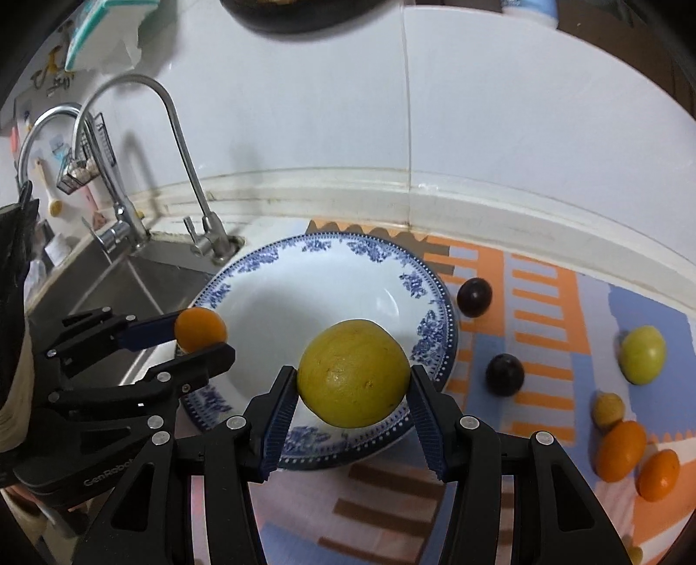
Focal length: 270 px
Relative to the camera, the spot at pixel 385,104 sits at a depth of 210 mm.
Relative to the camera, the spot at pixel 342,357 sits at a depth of 100 mm.
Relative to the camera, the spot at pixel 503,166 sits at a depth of 211 mm.
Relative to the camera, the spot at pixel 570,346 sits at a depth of 158 mm.
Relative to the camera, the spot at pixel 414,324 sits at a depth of 185 mm.
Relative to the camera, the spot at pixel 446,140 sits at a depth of 216 mm.
